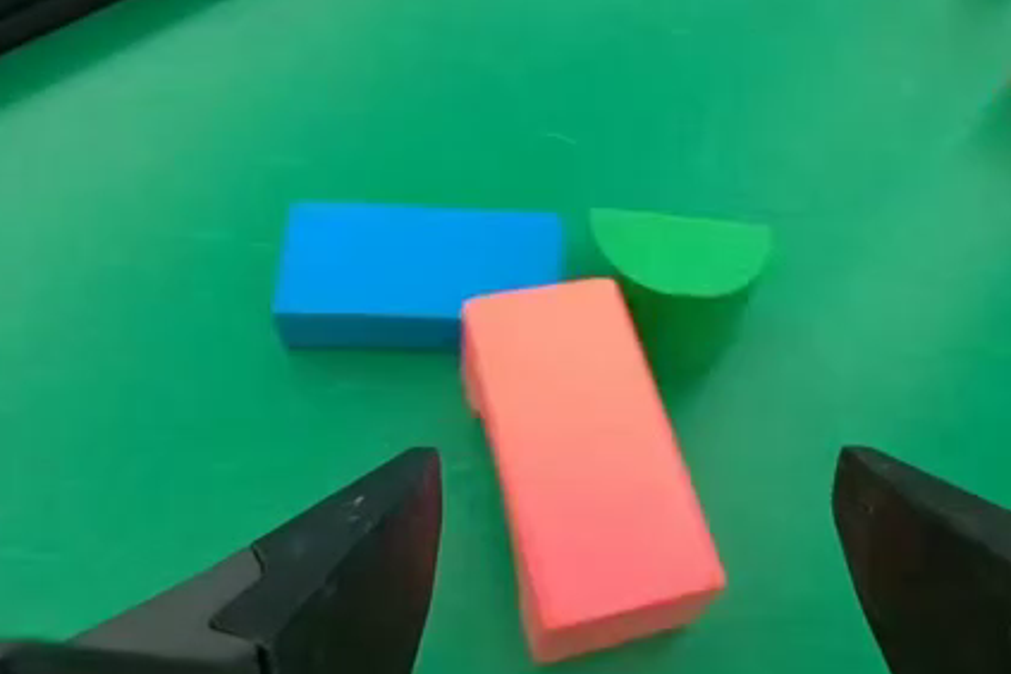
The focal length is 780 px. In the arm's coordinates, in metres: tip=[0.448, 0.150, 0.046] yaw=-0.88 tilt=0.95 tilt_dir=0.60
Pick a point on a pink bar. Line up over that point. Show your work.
Pink bar: at (586, 460)
Going straight down, the gripper lands at: (613, 539)
Gap right in the picture: about -0.005 m
Gap up in the picture: about 0.014 m
Picture right, in the arm's axes = (cos(yaw), sin(yaw)) = (cos(-0.88), sin(-0.88)) = (0.637, -0.771)
Picture up, in the arm's axes = (-sin(yaw), cos(yaw)) = (0.771, 0.637)
Move = gap right * picture right + gap up * picture up = -0.005 * (0.637, -0.771) + 0.014 * (0.771, 0.637) = (0.008, 0.013) m
Target = tip + move = (0.448, 0.150) + (0.008, 0.013) = (0.456, 0.163) m
Length of the move = sqrt(0.008^2 + 0.013^2) = 0.015 m
Lined up already (within 0.02 m)? 0.015 < 0.02, so yes
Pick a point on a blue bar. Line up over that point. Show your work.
Blue bar: at (409, 273)
Going straight down, the gripper lands at: (613, 539)
Gap right in the picture: about -0.040 m
Gap up in the picture: about 0.063 m
Picture right, in the arm's axes = (cos(yaw), sin(yaw)) = (cos(-0.88), sin(-0.88)) = (0.637, -0.771)
Picture up, in the arm's axes = (-sin(yaw), cos(yaw)) = (0.771, 0.637)
Move = gap right * picture right + gap up * picture up = -0.040 * (0.637, -0.771) + 0.063 * (0.771, 0.637) = (0.023, 0.071) m
Target = tip + move = (0.448, 0.150) + (0.023, 0.071) = (0.471, 0.221) m
Length of the move = sqrt(0.023^2 + 0.071^2) = 0.075 m
Lined up already (within 0.02 m)? 0.075 >= 0.02, so no
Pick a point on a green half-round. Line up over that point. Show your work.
Green half-round: at (682, 261)
Going straight down, the gripper lands at: (613, 539)
Gap right in the picture: about 0.015 m
Gap up in the picture: about 0.058 m
Picture right, in the arm's axes = (cos(yaw), sin(yaw)) = (cos(-0.88), sin(-0.88)) = (0.637, -0.771)
Picture up, in the arm's axes = (-sin(yaw), cos(yaw)) = (0.771, 0.637)
Move = gap right * picture right + gap up * picture up = 0.015 * (0.637, -0.771) + 0.058 * (0.771, 0.637) = (0.054, 0.025) m
Target = tip + move = (0.448, 0.150) + (0.054, 0.025) = (0.502, 0.175) m
Length of the move = sqrt(0.054^2 + 0.025^2) = 0.060 m
Lined up already (within 0.02 m)? 0.060 >= 0.02, so no
